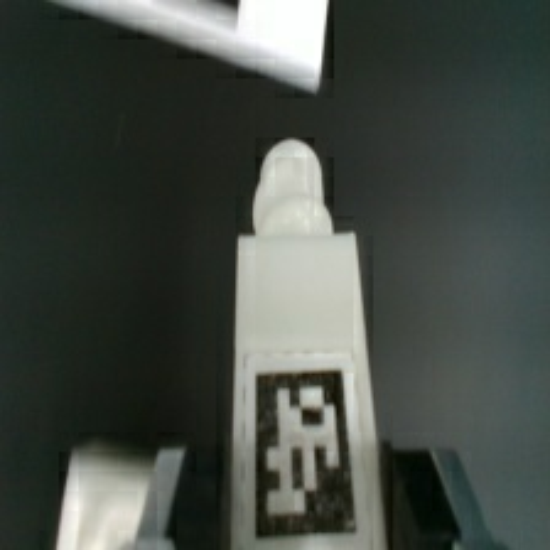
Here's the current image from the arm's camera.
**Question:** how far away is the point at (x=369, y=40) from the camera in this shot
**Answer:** 22.5 cm

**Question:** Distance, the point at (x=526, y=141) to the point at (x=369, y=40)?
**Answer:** 9.9 cm

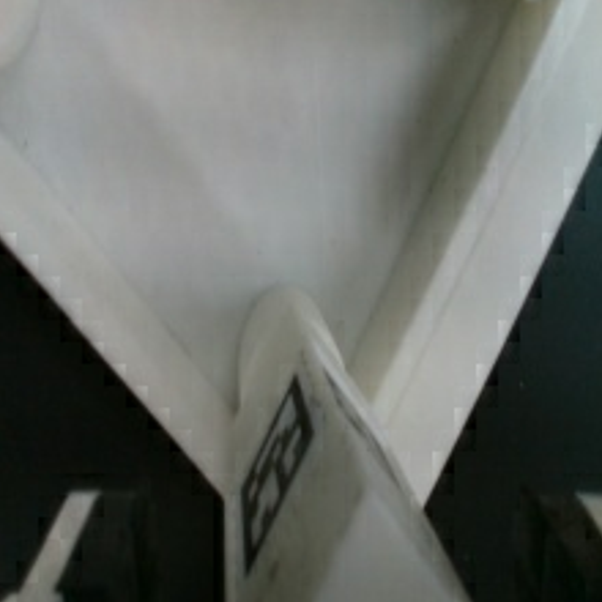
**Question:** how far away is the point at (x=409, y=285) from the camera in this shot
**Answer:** 14.2 cm

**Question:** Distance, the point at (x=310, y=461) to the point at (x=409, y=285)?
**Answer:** 7.5 cm

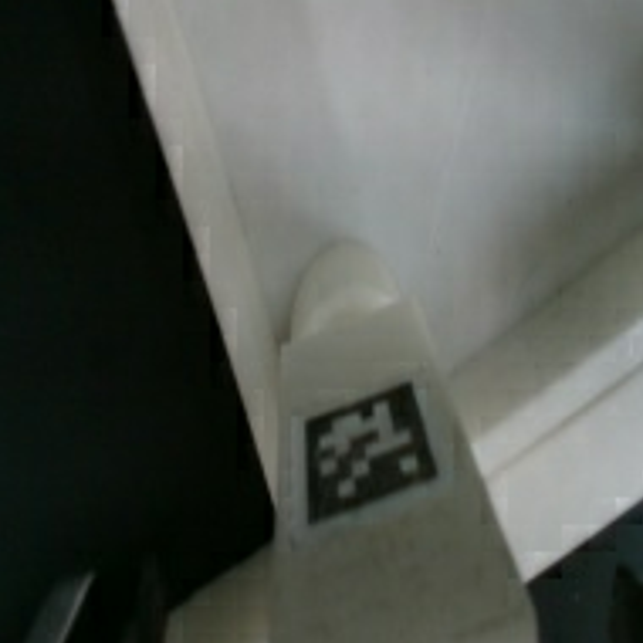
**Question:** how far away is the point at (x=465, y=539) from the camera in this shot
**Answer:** 7.3 cm

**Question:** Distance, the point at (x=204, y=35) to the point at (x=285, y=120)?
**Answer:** 2.3 cm

